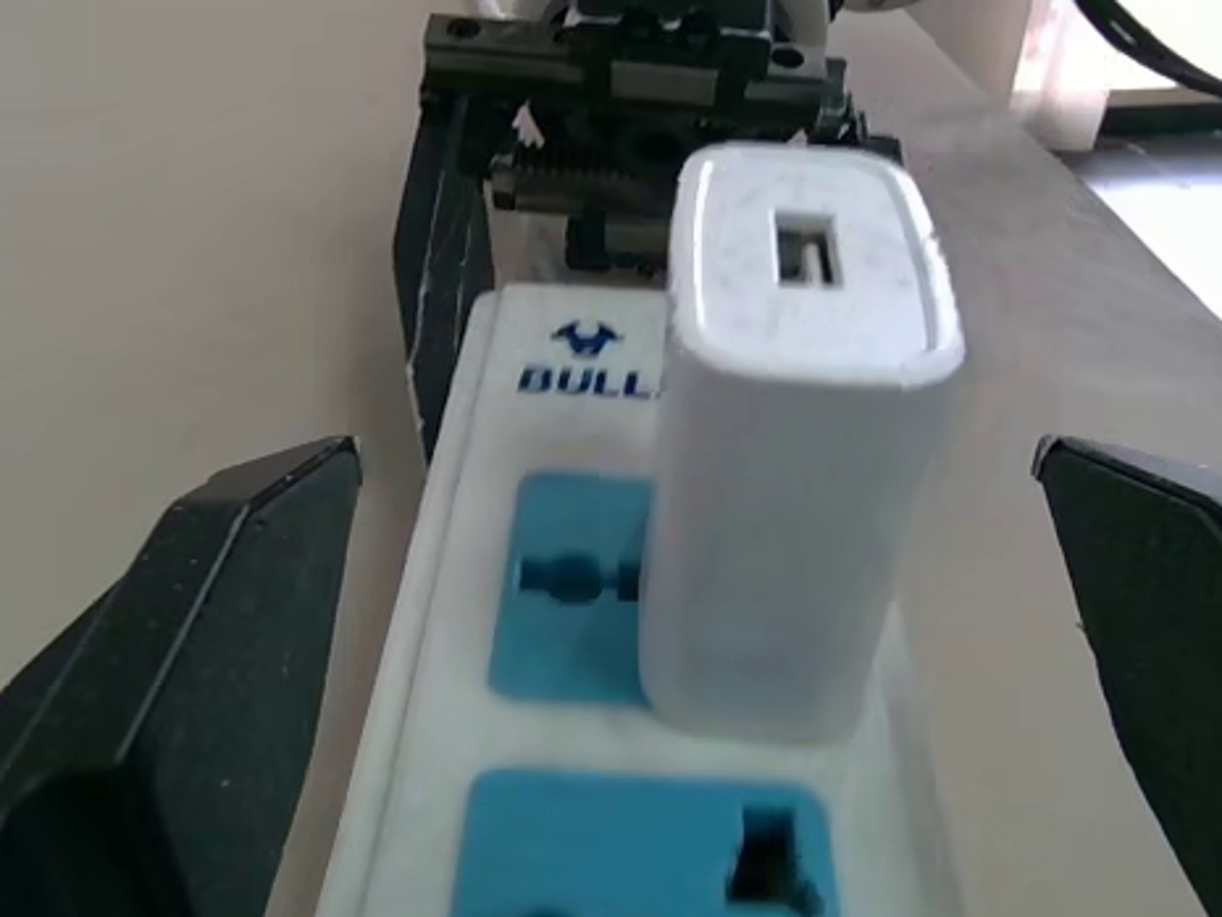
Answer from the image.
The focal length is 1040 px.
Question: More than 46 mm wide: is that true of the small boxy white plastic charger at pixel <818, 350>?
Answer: no

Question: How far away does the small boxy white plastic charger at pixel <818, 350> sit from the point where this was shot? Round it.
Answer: 9 cm

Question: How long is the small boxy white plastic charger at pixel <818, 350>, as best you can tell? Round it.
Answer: 6 cm

